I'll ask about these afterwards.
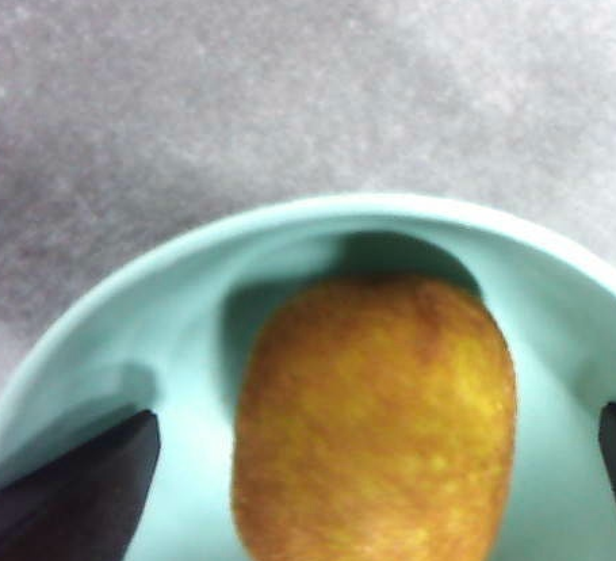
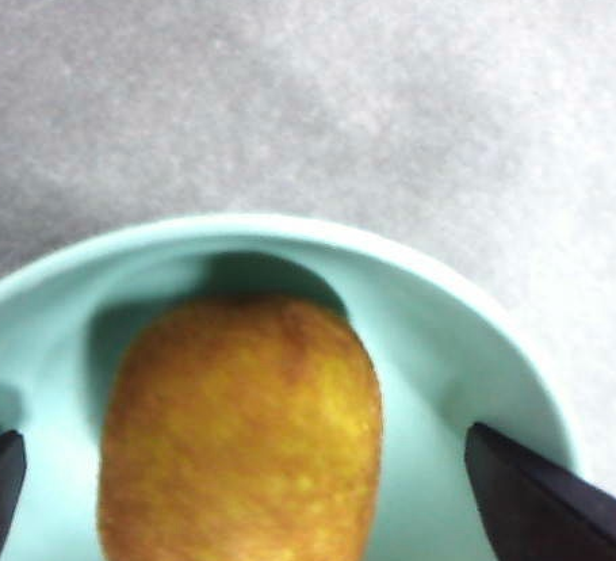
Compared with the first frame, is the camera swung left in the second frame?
No
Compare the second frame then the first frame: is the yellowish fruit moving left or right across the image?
Right
